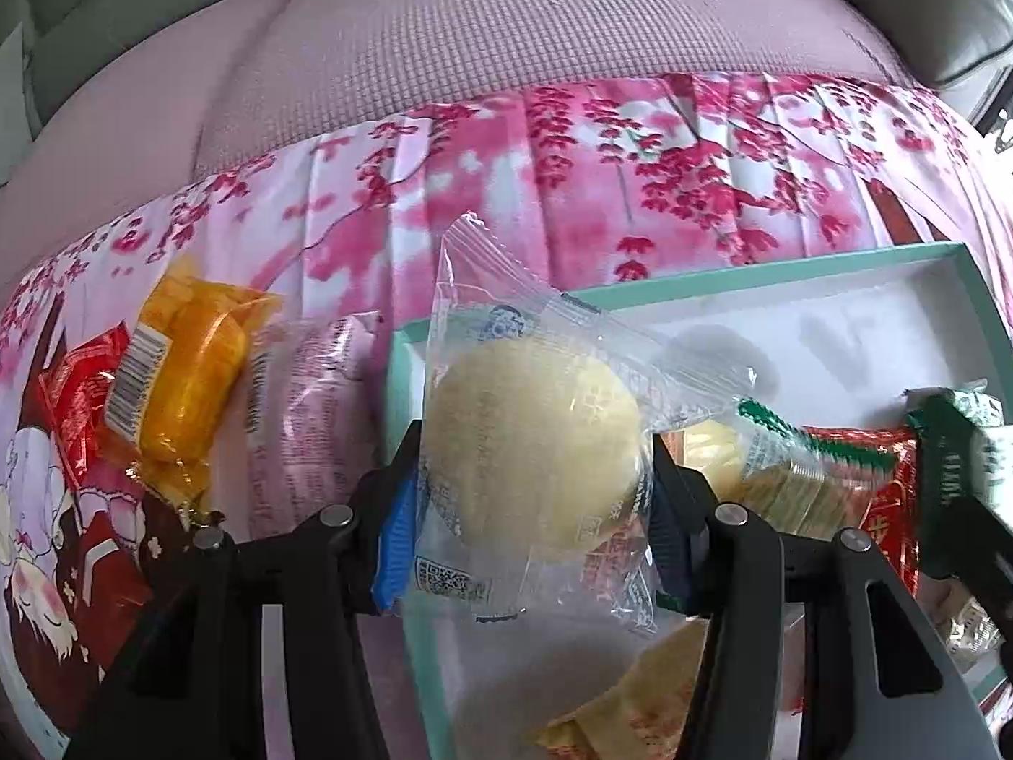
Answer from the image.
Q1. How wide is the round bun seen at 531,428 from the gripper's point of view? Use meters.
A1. 0.046 metres

